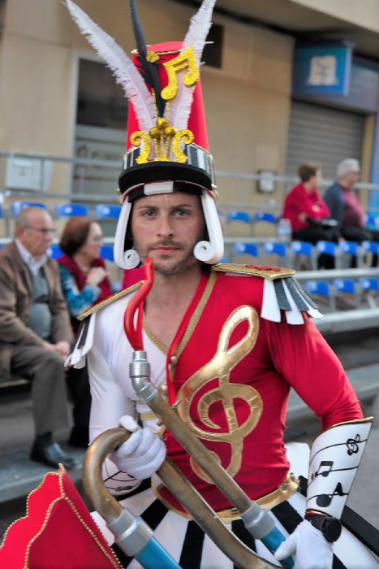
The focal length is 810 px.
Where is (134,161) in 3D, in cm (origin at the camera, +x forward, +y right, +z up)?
(204, -14, 31)

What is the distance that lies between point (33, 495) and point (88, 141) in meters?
9.79

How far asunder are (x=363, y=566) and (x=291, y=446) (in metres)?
0.40

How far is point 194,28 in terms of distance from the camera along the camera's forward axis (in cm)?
200

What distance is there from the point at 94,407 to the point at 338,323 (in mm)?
6054

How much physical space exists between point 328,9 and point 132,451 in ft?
38.9

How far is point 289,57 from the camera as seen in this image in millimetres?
14207

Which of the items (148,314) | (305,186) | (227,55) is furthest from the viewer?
(227,55)

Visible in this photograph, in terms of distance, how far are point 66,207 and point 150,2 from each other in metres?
4.34

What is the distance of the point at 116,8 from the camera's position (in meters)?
10.9

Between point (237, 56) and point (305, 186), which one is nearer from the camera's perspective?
point (305, 186)

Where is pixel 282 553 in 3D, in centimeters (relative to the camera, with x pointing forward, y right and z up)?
(181, 21, -59)

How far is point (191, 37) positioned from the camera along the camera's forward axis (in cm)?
200

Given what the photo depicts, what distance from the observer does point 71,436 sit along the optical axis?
5151mm

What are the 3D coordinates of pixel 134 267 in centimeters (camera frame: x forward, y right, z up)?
(219, -15, 5)

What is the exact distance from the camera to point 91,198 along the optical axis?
9474 mm

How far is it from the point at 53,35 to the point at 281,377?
9021 mm

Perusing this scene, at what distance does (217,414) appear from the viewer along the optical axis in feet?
6.52

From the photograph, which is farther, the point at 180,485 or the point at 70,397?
the point at 70,397

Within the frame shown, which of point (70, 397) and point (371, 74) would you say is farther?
point (371, 74)

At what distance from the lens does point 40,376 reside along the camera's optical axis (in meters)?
4.85

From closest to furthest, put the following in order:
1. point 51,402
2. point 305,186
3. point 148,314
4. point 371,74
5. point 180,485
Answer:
point 180,485 → point 148,314 → point 51,402 → point 305,186 → point 371,74

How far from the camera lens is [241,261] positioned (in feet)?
39.2
